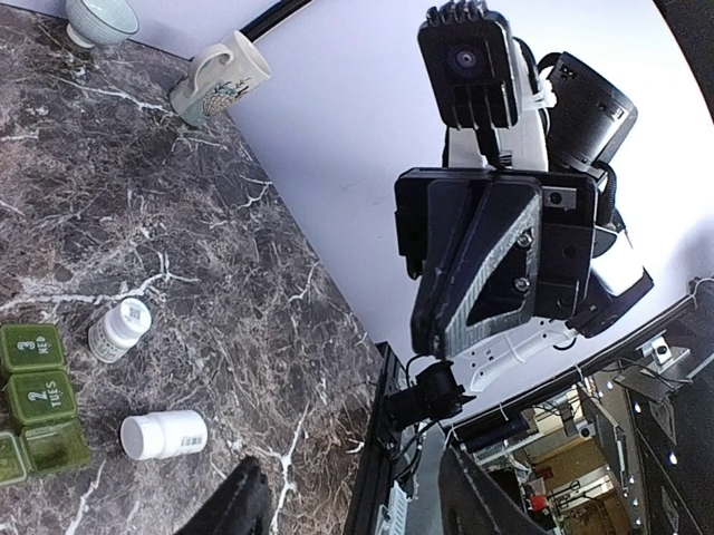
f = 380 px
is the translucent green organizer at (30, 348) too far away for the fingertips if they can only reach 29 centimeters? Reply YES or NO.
NO
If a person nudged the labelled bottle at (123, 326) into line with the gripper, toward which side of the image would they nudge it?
right
